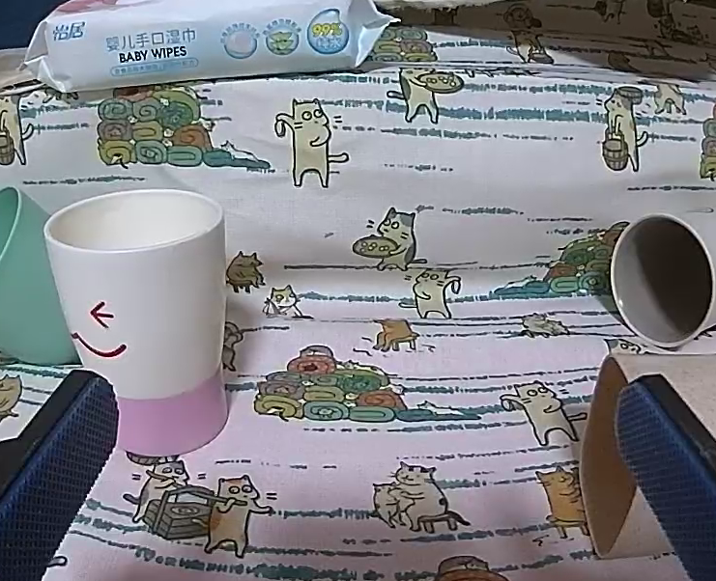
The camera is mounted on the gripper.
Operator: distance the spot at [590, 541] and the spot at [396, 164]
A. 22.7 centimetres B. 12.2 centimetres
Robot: A. 22.7 centimetres
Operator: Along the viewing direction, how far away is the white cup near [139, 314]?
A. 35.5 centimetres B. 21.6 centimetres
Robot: B. 21.6 centimetres
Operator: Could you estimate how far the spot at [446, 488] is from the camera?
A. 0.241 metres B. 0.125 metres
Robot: A. 0.241 metres
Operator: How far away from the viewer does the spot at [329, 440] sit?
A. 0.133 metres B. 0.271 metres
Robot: B. 0.271 metres
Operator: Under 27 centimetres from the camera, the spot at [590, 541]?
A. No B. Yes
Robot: B. Yes
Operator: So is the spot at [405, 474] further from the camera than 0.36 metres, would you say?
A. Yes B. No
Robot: B. No
